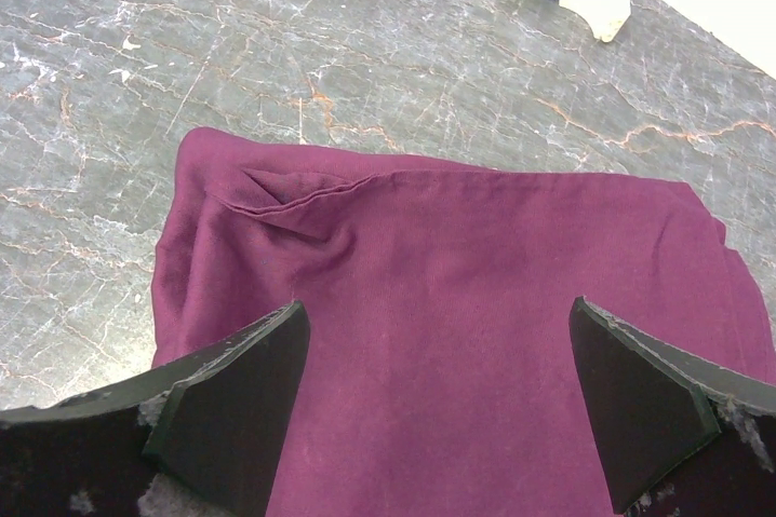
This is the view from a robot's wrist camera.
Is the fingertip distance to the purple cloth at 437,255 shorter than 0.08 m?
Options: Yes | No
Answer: No
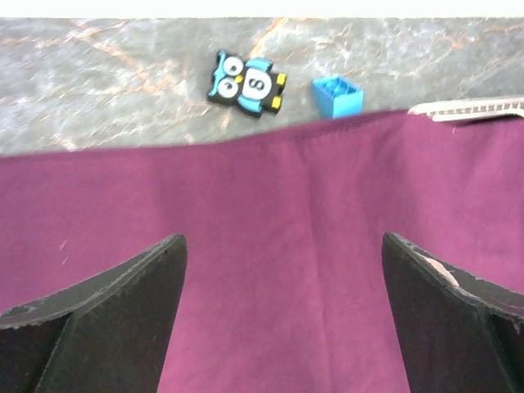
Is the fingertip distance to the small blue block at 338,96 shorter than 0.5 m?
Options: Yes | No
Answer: Yes
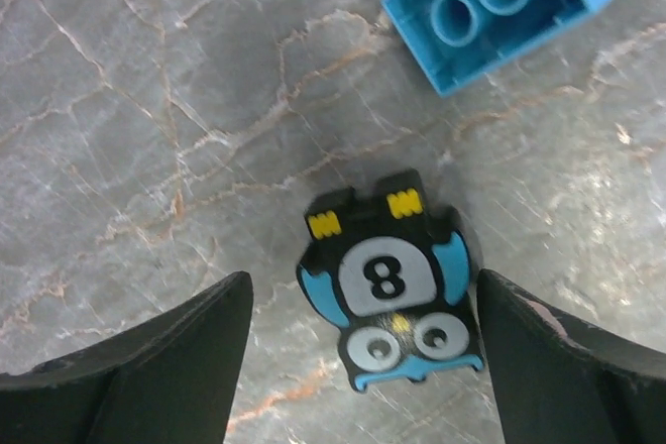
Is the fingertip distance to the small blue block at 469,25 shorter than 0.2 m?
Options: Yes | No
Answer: Yes
